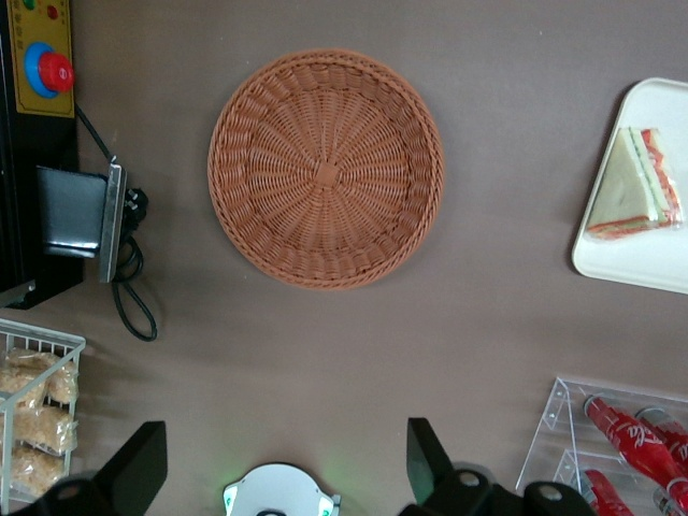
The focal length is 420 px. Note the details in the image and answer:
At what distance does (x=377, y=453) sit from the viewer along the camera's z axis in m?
0.696

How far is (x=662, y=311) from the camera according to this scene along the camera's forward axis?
61.7cm

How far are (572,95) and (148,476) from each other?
2.007 feet

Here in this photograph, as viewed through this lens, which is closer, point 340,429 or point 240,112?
point 240,112

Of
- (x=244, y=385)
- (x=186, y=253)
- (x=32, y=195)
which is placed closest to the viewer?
(x=32, y=195)

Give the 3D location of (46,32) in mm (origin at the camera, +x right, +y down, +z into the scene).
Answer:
(-347, -267, 481)

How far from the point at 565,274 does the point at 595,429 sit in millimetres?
276

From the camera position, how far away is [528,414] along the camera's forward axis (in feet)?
2.196

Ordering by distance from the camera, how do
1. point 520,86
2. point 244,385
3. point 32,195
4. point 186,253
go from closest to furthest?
1. point 32,195
2. point 520,86
3. point 186,253
4. point 244,385

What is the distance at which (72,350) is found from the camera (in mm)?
624

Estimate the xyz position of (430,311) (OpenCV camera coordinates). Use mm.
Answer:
(125, 72, 624)

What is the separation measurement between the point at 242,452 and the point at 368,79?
61.0 cm

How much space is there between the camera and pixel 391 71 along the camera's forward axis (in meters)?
0.482

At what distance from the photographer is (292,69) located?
1.624 ft

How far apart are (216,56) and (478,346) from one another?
0.551 m

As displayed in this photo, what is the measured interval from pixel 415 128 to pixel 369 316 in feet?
0.906

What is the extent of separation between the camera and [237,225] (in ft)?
1.800

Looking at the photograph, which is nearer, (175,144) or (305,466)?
(175,144)

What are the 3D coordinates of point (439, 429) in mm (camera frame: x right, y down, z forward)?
(151, 272, 680)

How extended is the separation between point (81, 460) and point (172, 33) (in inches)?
27.41

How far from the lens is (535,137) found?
1.815 feet

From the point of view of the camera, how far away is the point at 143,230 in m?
0.597

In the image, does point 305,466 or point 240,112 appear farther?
point 305,466
